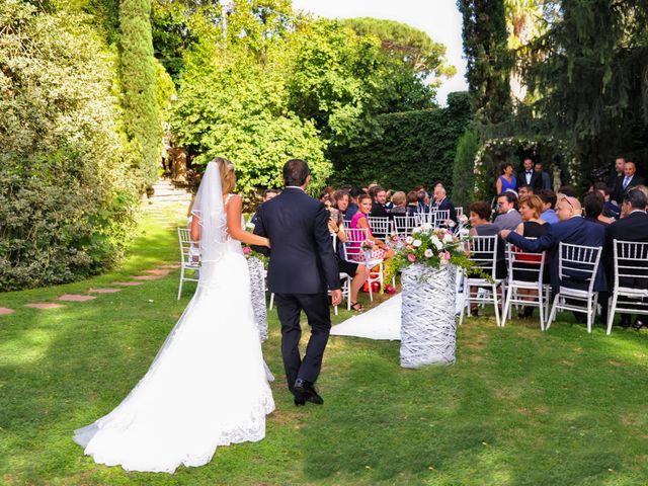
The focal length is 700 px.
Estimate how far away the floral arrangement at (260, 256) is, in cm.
755.1
